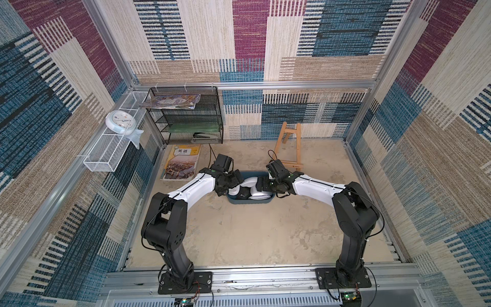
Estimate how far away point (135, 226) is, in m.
0.948
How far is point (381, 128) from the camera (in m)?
0.957
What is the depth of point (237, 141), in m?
1.243
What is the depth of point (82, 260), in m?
0.662
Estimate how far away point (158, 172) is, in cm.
109.0
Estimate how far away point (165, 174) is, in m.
1.059
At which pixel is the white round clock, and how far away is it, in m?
(123, 122), 0.764 m
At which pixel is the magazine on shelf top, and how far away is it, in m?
(166, 101), 0.884 m
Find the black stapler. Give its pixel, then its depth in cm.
(197, 134), 112.0 cm
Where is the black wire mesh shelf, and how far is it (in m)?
(197, 125), 1.132 m
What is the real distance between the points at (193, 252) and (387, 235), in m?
0.872
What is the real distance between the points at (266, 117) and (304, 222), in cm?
61.1
